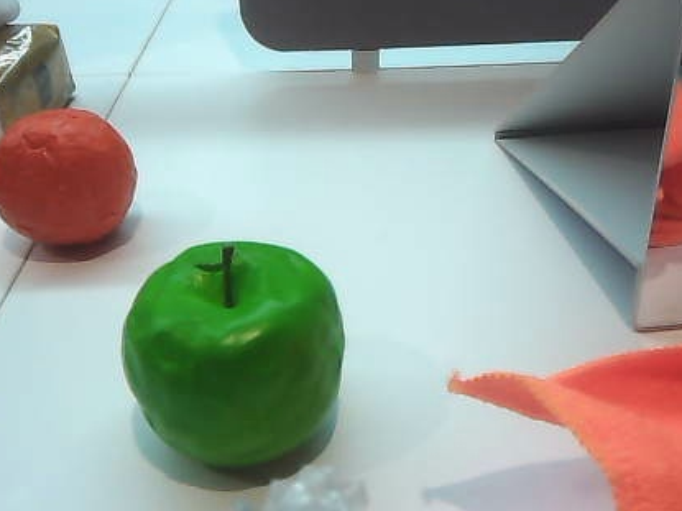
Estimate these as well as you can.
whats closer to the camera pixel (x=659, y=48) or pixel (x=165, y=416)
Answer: pixel (x=165, y=416)
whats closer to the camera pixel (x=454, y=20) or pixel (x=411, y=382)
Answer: pixel (x=411, y=382)
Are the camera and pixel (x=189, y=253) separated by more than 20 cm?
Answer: Yes
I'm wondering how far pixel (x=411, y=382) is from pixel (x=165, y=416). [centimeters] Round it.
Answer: 11
